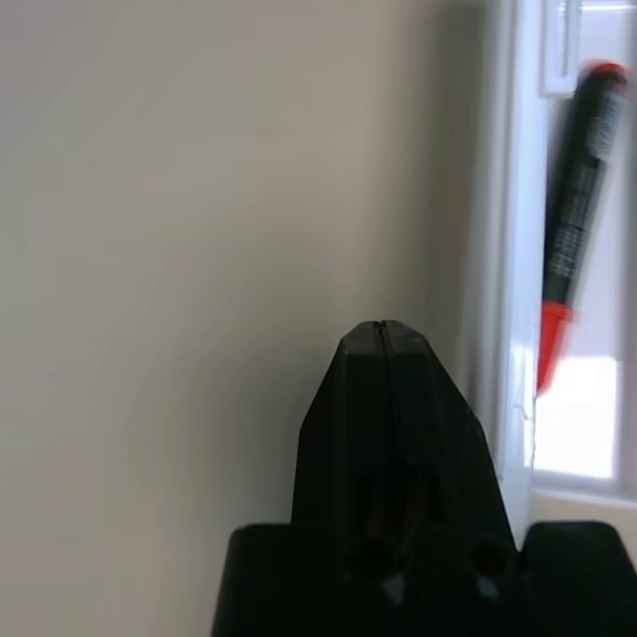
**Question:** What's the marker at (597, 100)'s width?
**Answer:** Around 1.5 cm.

